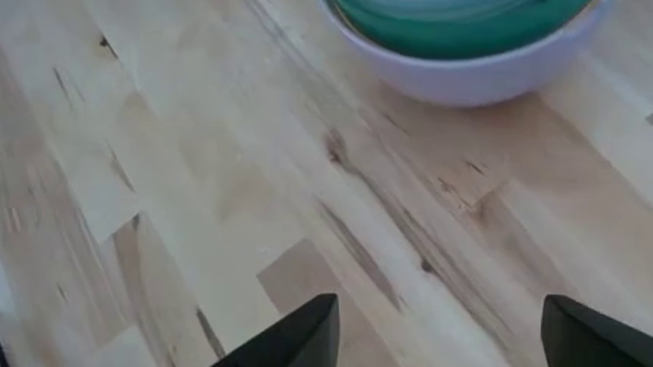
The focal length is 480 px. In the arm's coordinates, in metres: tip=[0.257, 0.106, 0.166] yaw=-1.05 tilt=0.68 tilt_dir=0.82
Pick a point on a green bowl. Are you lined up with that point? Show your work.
Green bowl: pixel (444, 40)
Spot straight below the gripper: (489, 355)
Gap right in the image: about -0.008 m
Gap up in the image: about 0.144 m
Image right, in the arm's axes = (cos(yaw), sin(yaw)) = (cos(-1.05), sin(-1.05)) = (0.498, -0.867)
Image up, in the arm's axes = (-sin(yaw), cos(yaw)) = (0.867, 0.498)
Move = gap right * image right + gap up * image up = -0.008 * (0.498, -0.867) + 0.144 * (0.867, 0.498) = (0.121, 0.079) m
New position = tip + move = (0.257, 0.106) + (0.121, 0.079) = (0.378, 0.185) m
Length of the move = sqrt(0.121^2 + 0.079^2) = 0.145 m
Lined up (within 0.02 m)? 0.145 >= 0.02, so no
